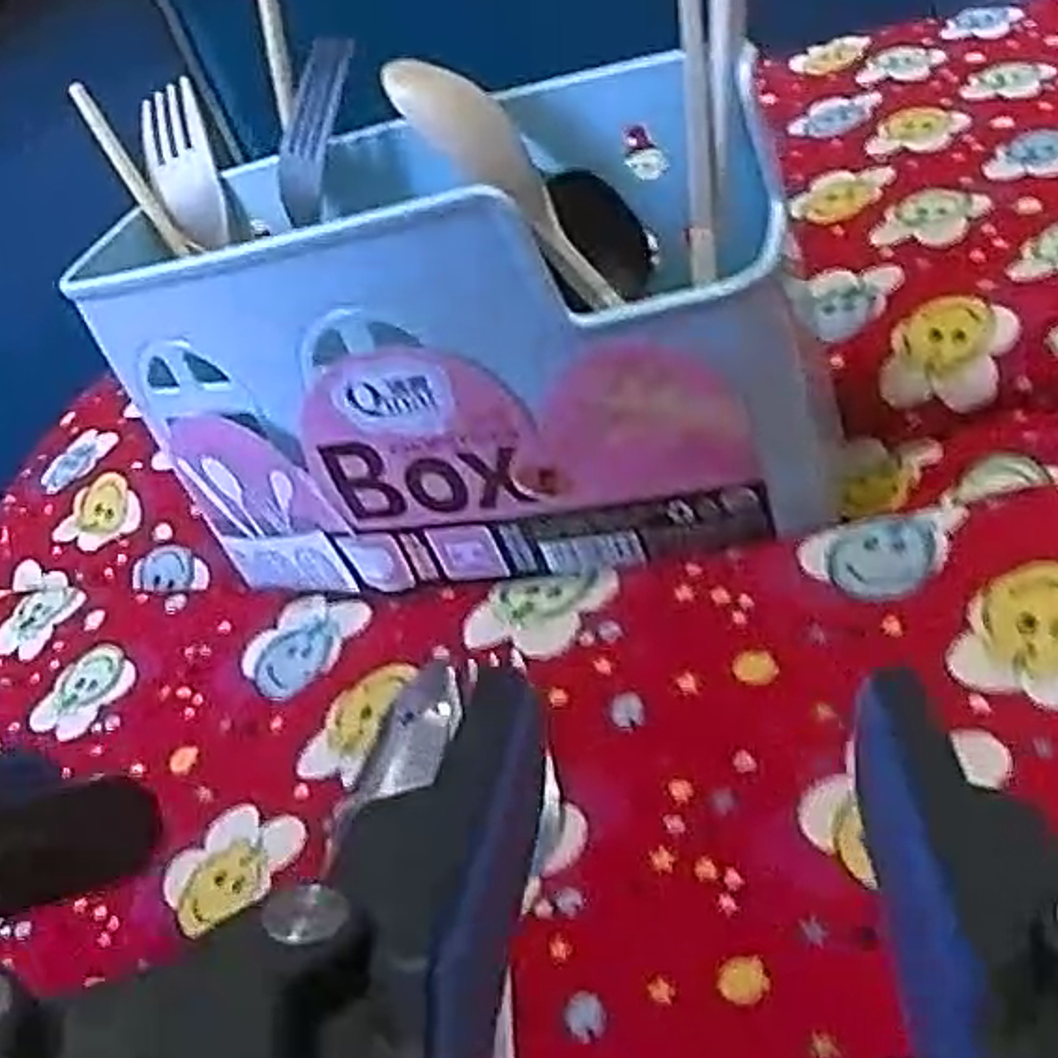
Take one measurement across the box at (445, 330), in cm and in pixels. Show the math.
Actual span: about 12.8 cm
Opposite edges: (393, 122), (507, 578)
Span in the image = sqrt((507 - 393)^2 + (578 - 122)^2) = 470 px
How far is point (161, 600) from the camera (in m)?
0.345
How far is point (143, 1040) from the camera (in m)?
0.067
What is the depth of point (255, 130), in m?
0.837
